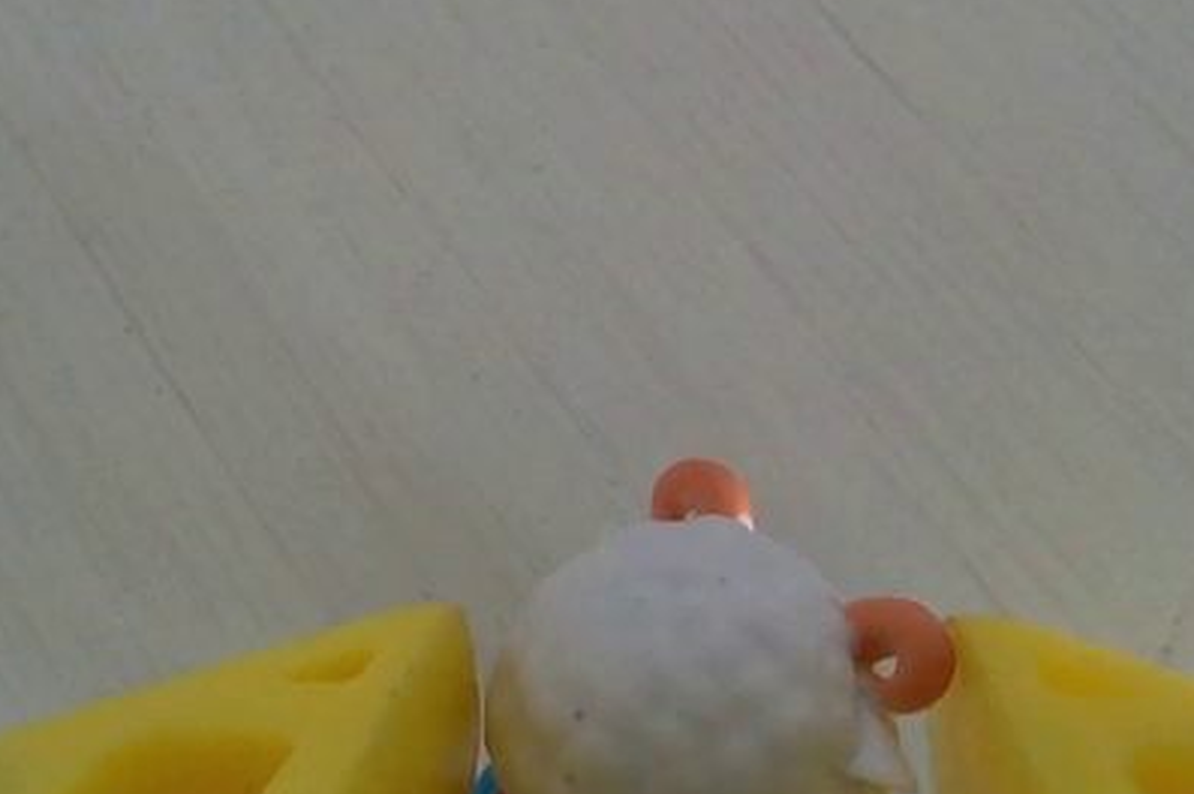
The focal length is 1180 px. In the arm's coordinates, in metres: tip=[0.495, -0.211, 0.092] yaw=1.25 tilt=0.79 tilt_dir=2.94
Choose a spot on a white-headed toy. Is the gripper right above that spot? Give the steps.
White-headed toy: at (696, 720)
Spot straight below the gripper: (708, 674)
Error right in the image ≈ 0.001 m
Error up in the image ≈ -0.003 m
Image right, in the arm's axes = (cos(yaw), sin(yaw)) = (cos(1.25), sin(1.25)) = (0.315, 0.949)
Image up, in the arm's axes = (-sin(yaw), cos(yaw)) = (-0.949, 0.315)
Move = error right × image right + error up × image up = 0.001 × (0.315, 0.949) + (-0.003) × (-0.949, 0.315) = (0.003, 0.000) m
New position = tip + move = (0.495, -0.211) + (0.003, 0.000) = (0.498, -0.211) m
Distance to move = √(0.003² + 0.000²) = 0.003 m
Lined up (within 0.02 m)? 0.003 < 0.02, so yes
